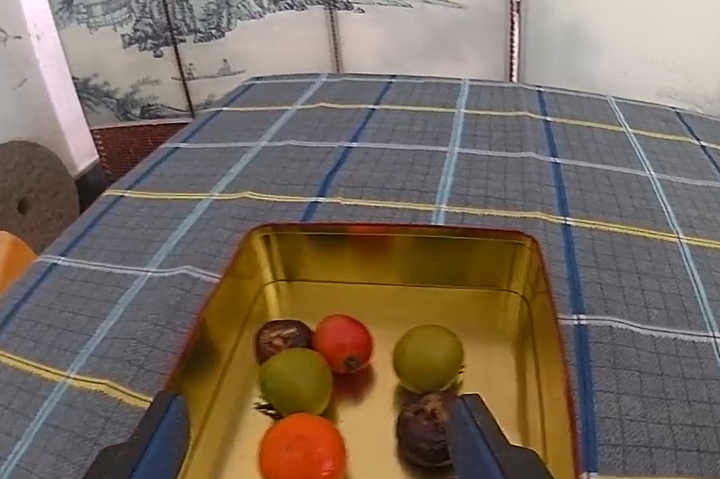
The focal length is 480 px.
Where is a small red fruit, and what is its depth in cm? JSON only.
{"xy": [344, 342], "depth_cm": 24.9}
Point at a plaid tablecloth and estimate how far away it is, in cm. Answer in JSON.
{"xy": [668, 229], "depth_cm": 32.3}
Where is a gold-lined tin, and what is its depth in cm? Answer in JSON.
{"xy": [546, 339], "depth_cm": 22.2}
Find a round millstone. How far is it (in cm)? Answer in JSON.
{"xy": [16, 201], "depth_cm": 134.9}
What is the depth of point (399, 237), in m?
0.285
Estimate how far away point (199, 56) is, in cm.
129.1
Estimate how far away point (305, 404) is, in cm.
22.6
